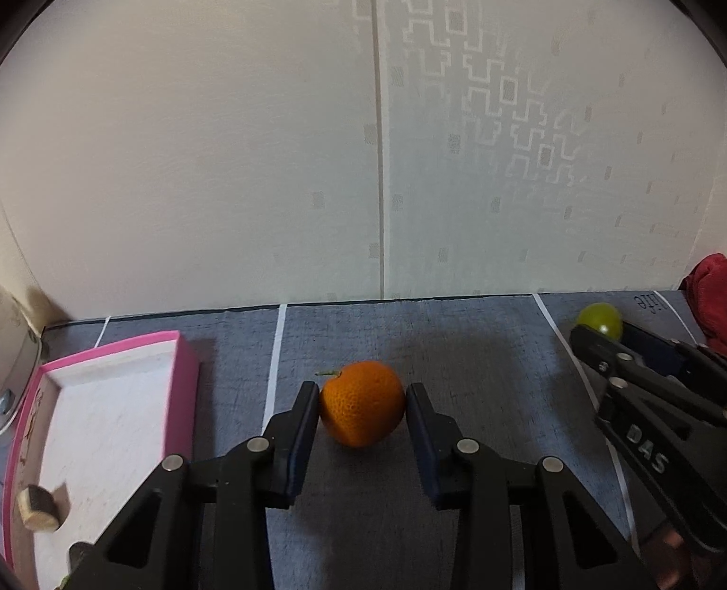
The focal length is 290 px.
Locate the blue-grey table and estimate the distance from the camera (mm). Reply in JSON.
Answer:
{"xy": [483, 361], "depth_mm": 147}

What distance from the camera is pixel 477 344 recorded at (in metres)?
0.16

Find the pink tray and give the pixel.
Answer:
(103, 408)

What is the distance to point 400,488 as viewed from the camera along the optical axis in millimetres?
99

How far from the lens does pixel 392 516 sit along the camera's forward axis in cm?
9.0

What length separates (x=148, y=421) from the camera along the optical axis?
0.12 m

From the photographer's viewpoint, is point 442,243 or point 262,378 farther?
point 442,243

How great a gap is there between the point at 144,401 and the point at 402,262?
0.643 ft

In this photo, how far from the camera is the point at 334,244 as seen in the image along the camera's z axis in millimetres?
195

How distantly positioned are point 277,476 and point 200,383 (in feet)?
0.35

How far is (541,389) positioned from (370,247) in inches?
5.51

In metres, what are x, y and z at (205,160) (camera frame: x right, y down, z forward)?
(-0.098, -0.086, 0.148)

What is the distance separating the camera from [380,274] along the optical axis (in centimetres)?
21.2

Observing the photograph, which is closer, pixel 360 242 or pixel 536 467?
pixel 536 467

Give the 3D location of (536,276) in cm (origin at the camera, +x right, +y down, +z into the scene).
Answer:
(14.6, -1.8, 21.4)

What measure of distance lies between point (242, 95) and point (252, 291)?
0.14 meters

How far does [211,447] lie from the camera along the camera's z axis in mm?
112

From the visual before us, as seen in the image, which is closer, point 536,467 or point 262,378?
point 536,467

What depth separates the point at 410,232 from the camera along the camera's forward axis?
0.628 feet
